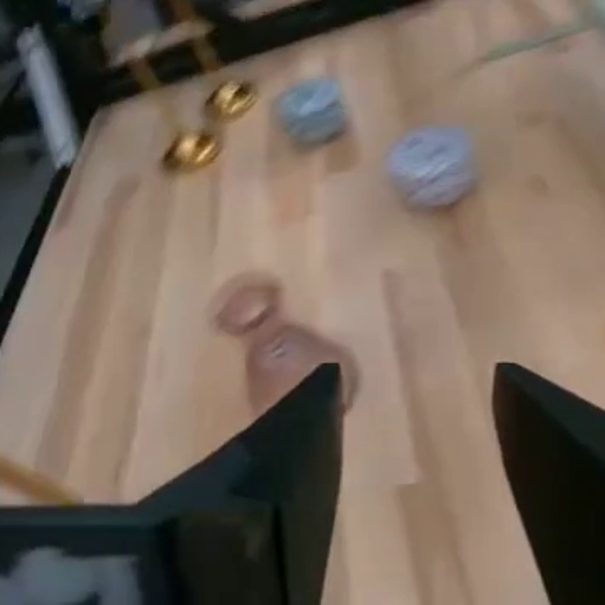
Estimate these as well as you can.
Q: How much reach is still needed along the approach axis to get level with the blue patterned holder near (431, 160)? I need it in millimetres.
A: 304
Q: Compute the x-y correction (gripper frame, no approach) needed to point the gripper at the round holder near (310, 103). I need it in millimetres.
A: left 72, up 48
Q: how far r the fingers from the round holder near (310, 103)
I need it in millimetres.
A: 430
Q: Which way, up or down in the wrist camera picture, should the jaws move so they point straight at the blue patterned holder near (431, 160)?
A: up
